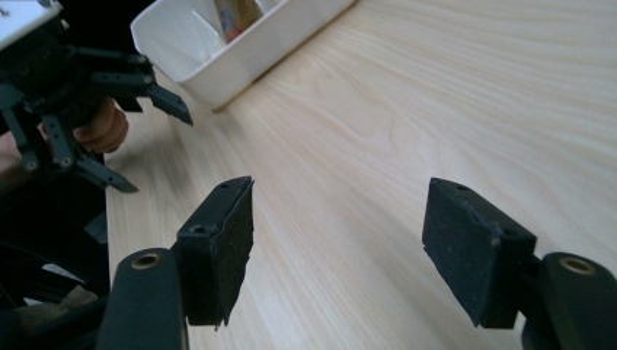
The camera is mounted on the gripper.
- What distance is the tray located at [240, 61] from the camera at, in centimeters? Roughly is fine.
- 32 centimeters
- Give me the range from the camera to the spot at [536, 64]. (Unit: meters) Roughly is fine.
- 0.19 meters
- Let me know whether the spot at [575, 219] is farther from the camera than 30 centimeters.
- no
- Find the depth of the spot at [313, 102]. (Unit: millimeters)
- 278 millimeters
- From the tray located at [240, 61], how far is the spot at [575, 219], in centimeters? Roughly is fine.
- 29 centimeters
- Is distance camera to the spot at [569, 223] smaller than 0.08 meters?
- no
